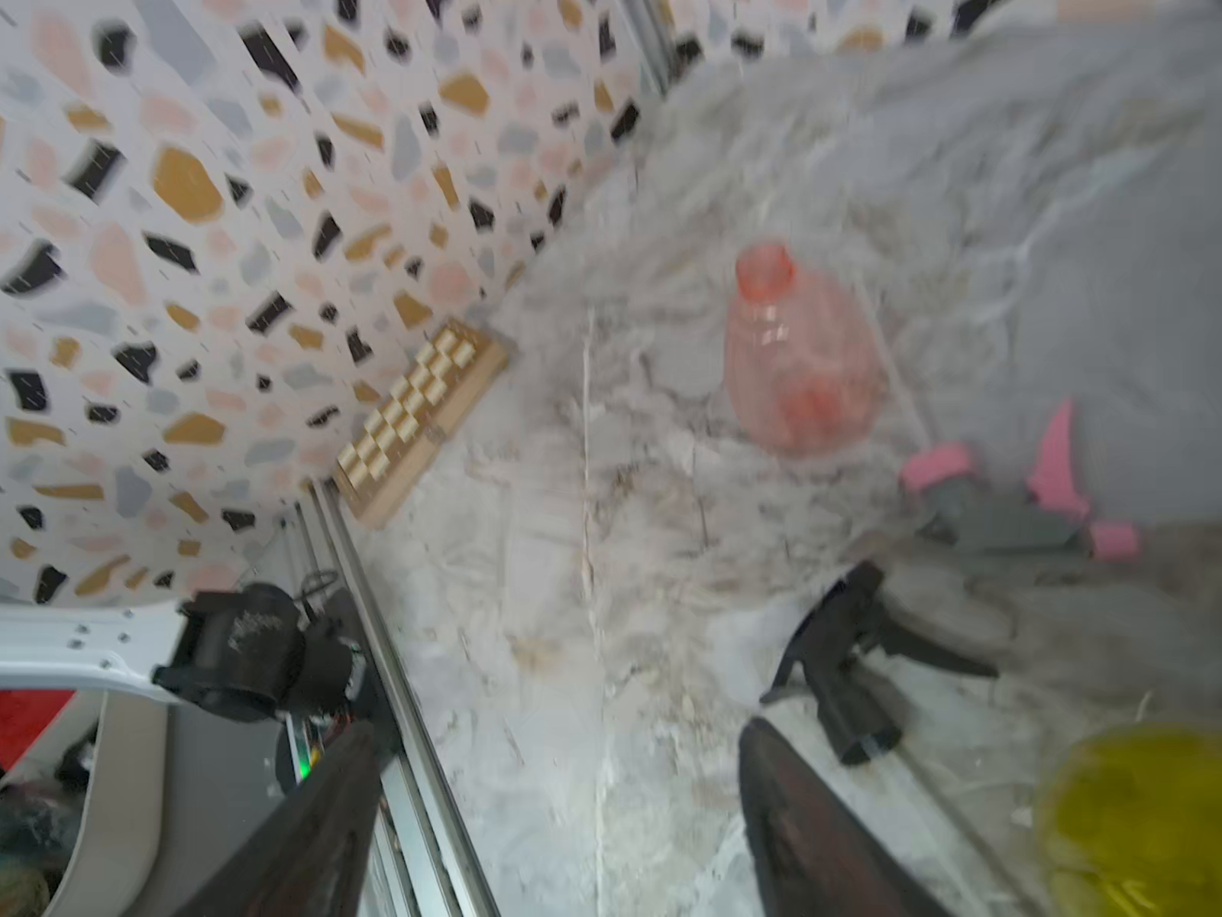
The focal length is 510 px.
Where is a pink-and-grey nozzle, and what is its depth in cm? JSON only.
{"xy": [1010, 509], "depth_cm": 25.6}
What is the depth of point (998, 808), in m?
0.222
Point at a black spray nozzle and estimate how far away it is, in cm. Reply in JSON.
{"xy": [845, 679], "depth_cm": 26.0}
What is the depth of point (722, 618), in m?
0.324
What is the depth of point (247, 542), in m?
0.706
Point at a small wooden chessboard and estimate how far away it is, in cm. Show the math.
Position in the image: (421, 426)
Edge pixels: (350, 506), (481, 331)
Span in pixels = √((481 - 350)² + (506 - 331)²) = 219 px
True span ≈ 23.8 cm
Depth = focal length · true span / span in pixels = 510 · 23.8 / 219 = 55.4 cm
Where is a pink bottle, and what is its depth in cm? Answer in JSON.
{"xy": [799, 357], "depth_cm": 29.0}
